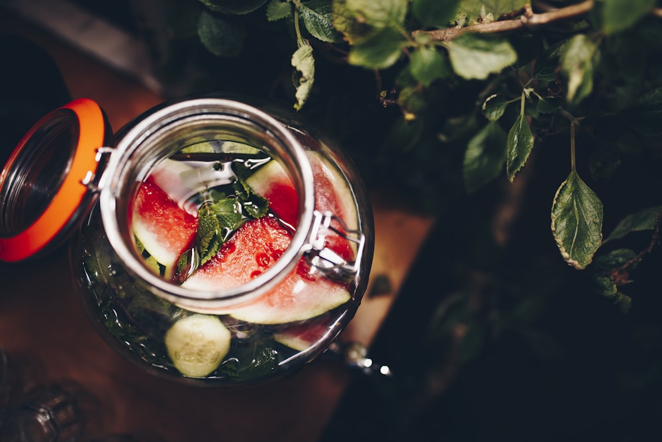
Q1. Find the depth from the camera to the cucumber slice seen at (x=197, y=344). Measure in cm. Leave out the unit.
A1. 34.4

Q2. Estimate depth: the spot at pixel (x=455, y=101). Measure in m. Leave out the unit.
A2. 0.441

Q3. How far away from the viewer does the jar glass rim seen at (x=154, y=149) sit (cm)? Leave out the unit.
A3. 32.9

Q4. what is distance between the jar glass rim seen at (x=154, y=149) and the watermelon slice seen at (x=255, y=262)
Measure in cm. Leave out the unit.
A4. 8.6

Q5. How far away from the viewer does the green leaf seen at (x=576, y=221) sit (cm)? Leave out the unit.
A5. 34.8

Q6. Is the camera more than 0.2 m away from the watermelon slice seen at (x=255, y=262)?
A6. yes

